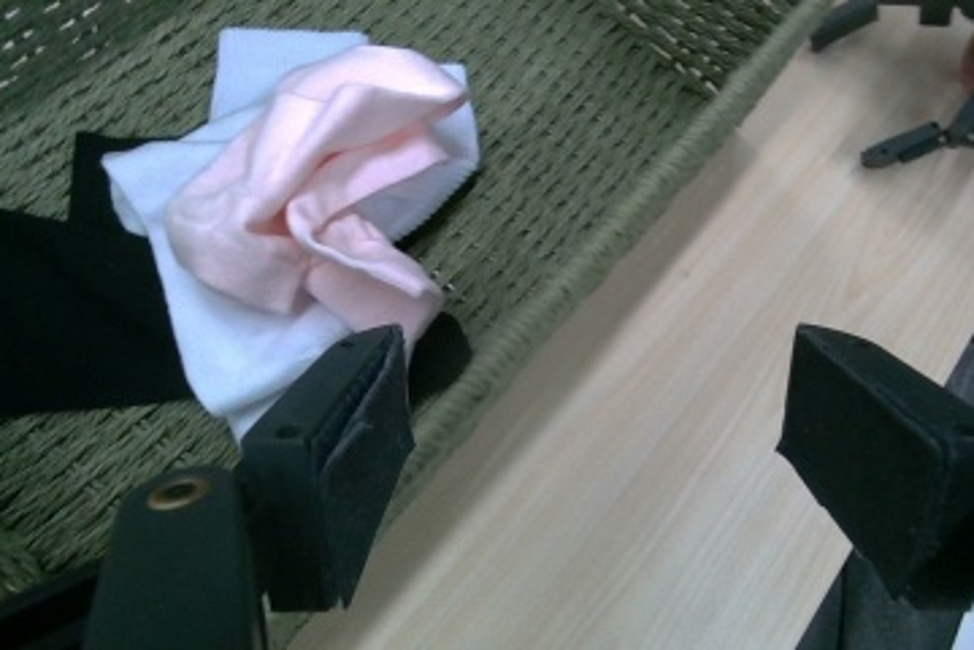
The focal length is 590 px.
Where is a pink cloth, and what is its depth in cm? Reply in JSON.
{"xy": [277, 239], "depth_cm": 20.9}
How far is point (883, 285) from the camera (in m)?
0.34
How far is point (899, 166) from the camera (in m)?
0.36
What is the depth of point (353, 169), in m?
0.22
